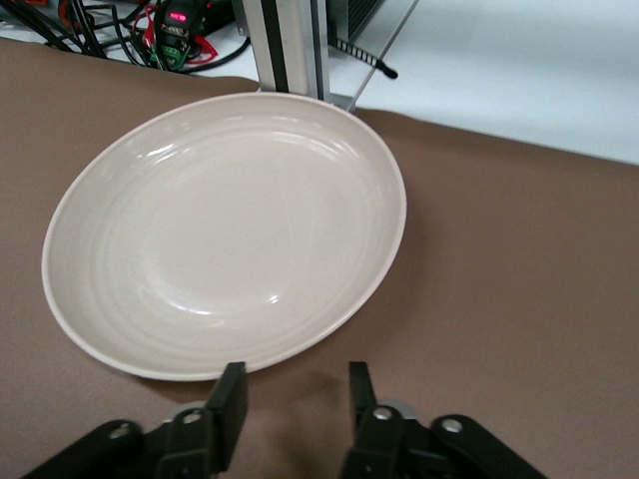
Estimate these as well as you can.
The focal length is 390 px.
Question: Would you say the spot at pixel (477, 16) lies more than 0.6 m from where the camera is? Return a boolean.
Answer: False

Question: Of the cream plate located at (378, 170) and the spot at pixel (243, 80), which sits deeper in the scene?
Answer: spot at pixel (243, 80)

